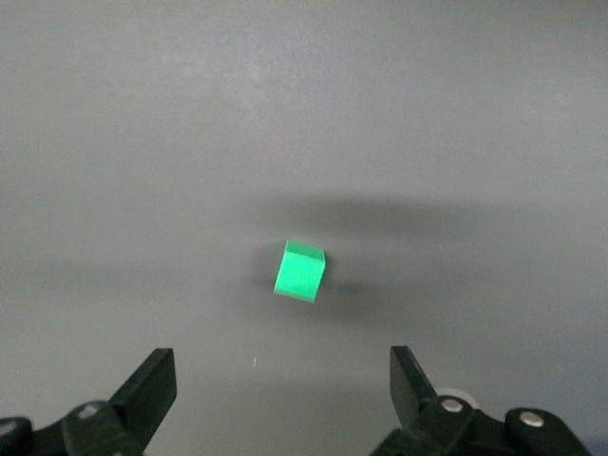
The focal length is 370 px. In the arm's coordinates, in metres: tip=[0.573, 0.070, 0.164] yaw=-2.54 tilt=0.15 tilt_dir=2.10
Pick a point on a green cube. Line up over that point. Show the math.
Green cube: pixel (301, 271)
Spot straight below the gripper: (295, 270)
Error right in the image ≈ 0.004 m
Error up in the image ≈ -0.001 m
Image right, in the arm's axes = (cos(yaw), sin(yaw)) = (cos(-2.54), sin(-2.54)) = (-0.824, -0.566)
Image up, in the arm's axes = (-sin(yaw), cos(yaw)) = (0.566, -0.824)
Move = error right × image right + error up × image up = 0.004 × (-0.824, -0.566) + (-0.001) × (0.566, -0.824) = (-0.004, -0.001) m
New position = tip + move = (0.573, 0.070) + (-0.004, -0.001) = (0.569, 0.069) m
Length of the move = √((-0.004)² + (-0.001)²) = 0.004 m
Lined up to begin with (within 0.02 m)? 0.004 < 0.02, so yes
